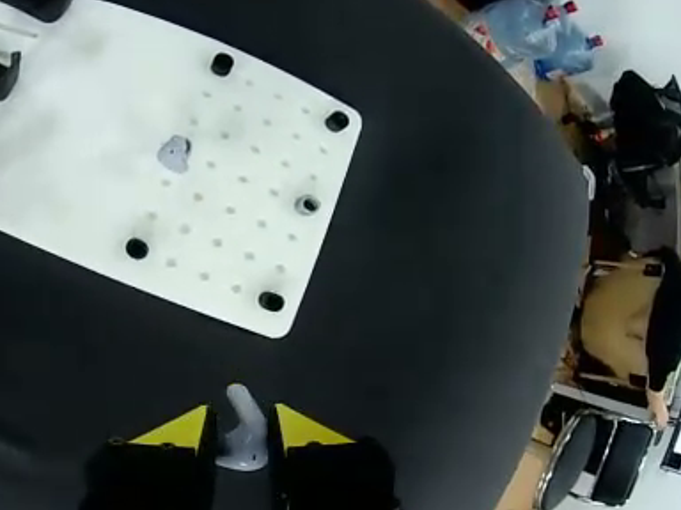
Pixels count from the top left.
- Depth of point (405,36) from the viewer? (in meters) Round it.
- Depth: 0.28 m.
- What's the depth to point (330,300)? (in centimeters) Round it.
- Roughly 24 cm.
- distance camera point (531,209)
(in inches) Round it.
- Point (531,209) sits about 14 in away.
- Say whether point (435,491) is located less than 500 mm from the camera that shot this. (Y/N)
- Y
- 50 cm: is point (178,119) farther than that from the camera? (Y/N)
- N
